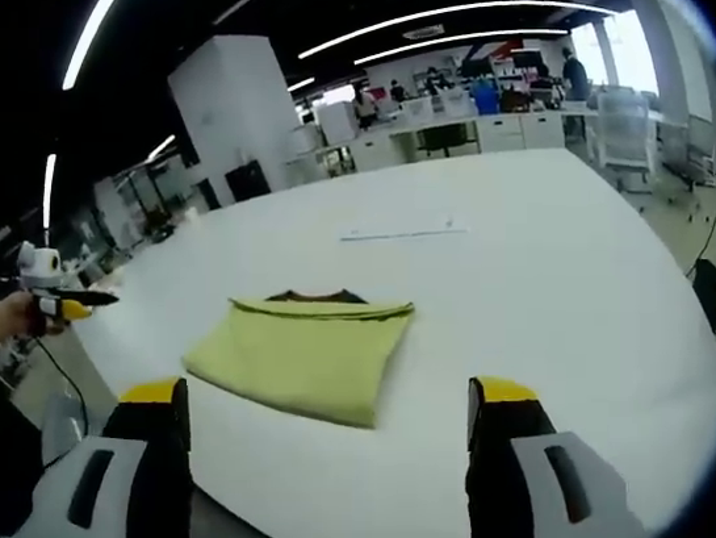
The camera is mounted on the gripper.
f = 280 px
[request] At what distance from the camera does the spot at [335, 279] appear? I need it in centimeters. Number only.
[reply] 52.9
[request] How far from the camera would you say the spot at [531, 386] is? I need it in centimeters. Number only.
[reply] 23.6
[request] need distance the spot at [343, 272] to the spot at [457, 66]
I need it in centimeters. Number only.
[reply] 699.2
[request] Need the farther of the spot at [343, 272] and the spot at [251, 55] from the camera.
[reply] spot at [251, 55]
[request] What's the depth to the spot at [129, 204]? I need it in centimeters. Number only.
[reply] 470.1
[request] Does the spot at [323, 272] lie beyond 30cm of the camera?
[reply] Yes
